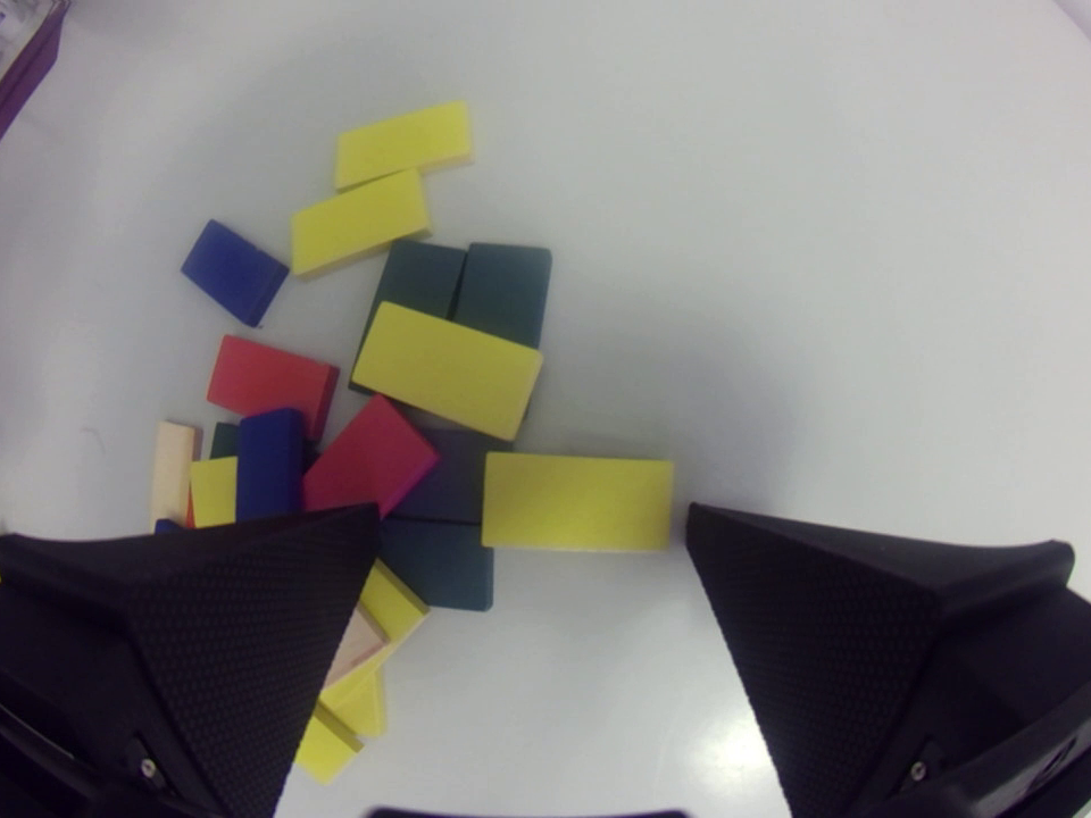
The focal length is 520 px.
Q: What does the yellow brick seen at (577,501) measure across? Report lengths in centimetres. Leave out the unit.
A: 2.1
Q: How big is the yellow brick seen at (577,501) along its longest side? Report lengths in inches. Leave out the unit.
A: 1.6
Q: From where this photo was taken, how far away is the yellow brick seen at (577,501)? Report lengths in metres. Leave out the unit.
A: 0.112
